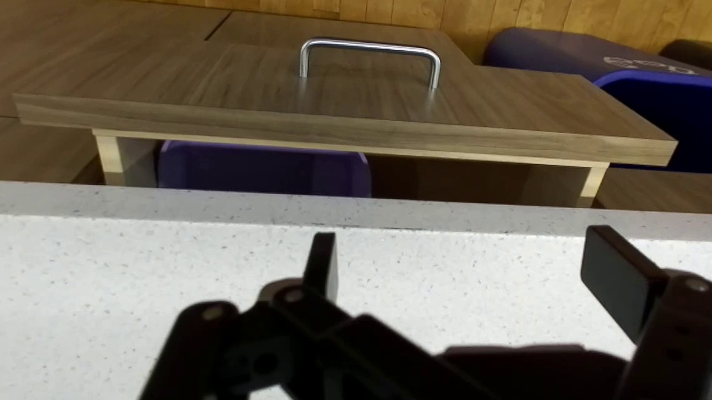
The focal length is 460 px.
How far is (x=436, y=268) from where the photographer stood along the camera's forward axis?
0.306 m

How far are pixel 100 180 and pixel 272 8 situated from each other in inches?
27.29

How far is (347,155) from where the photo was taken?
402mm

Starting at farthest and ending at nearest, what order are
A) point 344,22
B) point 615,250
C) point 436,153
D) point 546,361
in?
point 344,22 > point 436,153 > point 615,250 > point 546,361

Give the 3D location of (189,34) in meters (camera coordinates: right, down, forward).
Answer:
(-0.256, -0.255, 0.724)

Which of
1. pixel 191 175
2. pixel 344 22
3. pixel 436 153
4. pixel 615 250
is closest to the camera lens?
pixel 615 250

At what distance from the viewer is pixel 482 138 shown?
310 mm

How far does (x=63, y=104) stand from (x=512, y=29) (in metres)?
0.877

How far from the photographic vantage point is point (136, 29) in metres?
0.723

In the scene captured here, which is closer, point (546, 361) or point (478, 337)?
point (546, 361)

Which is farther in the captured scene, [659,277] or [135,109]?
[135,109]

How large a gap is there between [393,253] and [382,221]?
0.022 m

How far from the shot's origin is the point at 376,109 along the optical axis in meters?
0.314

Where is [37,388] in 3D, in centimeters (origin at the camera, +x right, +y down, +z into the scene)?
(-23.1, 13.8, 34.5)

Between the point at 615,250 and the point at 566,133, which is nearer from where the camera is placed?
the point at 615,250

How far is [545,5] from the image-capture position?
946 mm

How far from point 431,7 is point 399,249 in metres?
0.785

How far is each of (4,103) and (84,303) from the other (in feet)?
0.880

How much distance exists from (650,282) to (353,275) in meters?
0.201

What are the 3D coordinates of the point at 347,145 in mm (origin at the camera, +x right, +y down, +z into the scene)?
(-6, -36, 310)

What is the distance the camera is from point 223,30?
0.771m

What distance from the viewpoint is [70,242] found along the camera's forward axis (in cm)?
27.8

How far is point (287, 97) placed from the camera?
0.318 meters
